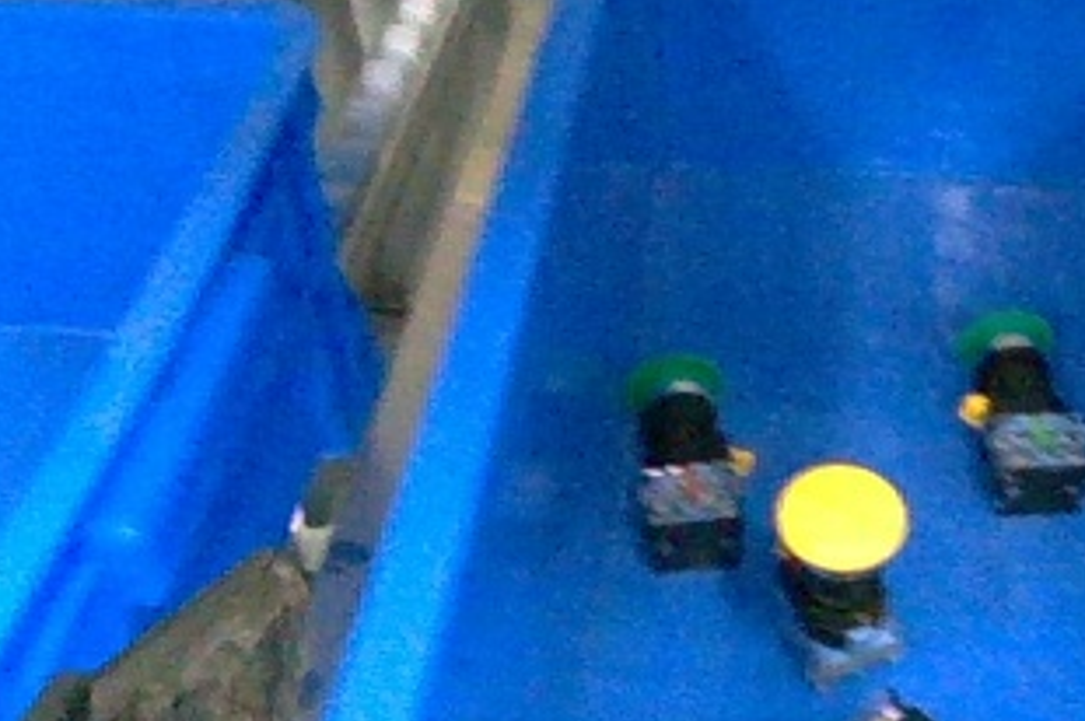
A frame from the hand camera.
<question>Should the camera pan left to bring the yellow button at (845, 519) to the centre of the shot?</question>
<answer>no</answer>
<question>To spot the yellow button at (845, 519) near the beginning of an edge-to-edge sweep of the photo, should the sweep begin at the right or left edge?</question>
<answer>right</answer>
